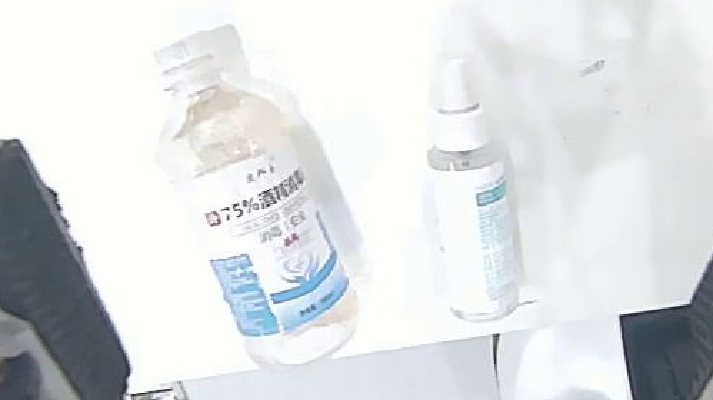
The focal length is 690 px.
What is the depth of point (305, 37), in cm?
36.3
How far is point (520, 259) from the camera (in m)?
0.394
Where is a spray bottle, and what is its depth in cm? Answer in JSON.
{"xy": [472, 227], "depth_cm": 34.9}
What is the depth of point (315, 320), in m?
0.353
